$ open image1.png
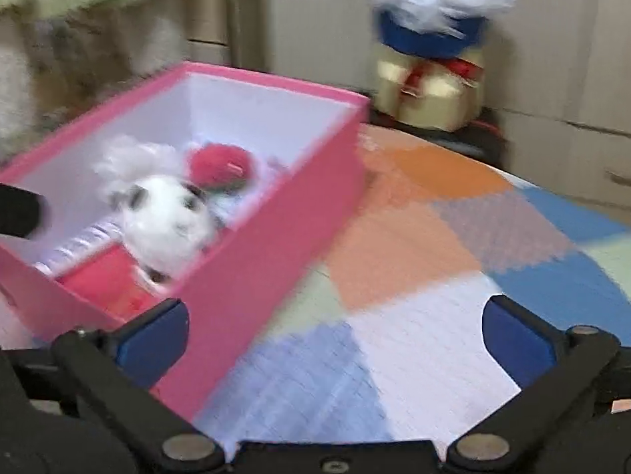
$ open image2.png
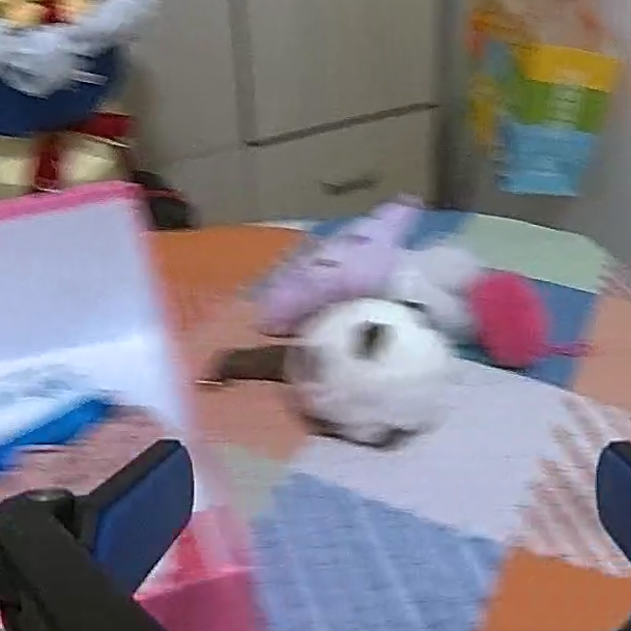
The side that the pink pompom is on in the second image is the right.
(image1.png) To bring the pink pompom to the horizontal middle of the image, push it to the right.
